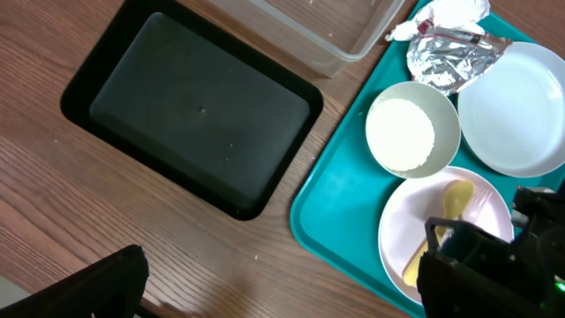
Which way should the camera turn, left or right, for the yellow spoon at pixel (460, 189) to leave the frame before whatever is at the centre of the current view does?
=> Left.
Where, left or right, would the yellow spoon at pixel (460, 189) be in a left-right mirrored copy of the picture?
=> Left.
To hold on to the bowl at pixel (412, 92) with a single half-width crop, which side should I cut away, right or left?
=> Left.
